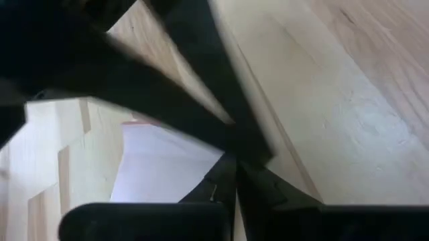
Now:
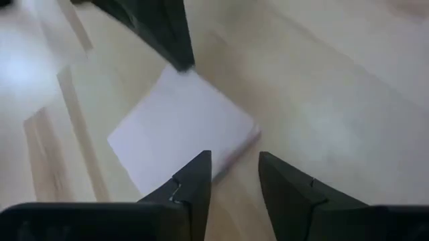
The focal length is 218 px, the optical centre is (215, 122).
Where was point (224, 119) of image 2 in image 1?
out of view
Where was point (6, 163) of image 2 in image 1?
out of view
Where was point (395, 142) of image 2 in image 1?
out of view
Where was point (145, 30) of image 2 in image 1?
moved
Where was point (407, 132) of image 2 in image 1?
out of view
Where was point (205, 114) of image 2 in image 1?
out of view
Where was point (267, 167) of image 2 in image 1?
on the gripper
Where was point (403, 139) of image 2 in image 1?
out of view
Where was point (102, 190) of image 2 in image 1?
out of view
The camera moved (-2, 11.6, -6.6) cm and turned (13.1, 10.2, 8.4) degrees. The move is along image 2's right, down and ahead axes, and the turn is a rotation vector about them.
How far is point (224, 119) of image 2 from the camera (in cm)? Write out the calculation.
Same point in image 1: out of view, so can't triangulate
Depth ≈ 13.3 cm
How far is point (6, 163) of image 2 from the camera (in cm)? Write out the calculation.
Same point in image 1: out of view, so can't triangulate
Depth ≈ 18.0 cm
